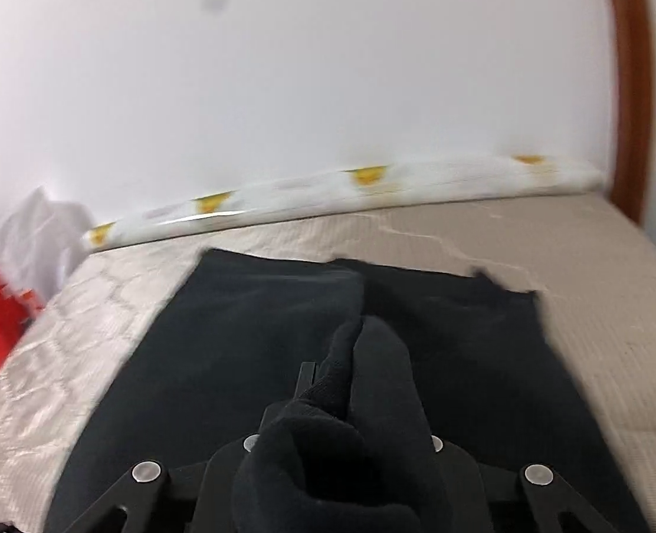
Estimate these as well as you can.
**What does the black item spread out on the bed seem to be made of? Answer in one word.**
Fabric

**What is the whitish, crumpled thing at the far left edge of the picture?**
It looks like a plastic bag

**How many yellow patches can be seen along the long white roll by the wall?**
There are four yellow patches.

**how far away is the long bolster near (336, 198) from the camera in this shot
Answer in inches.**
20.3 inches

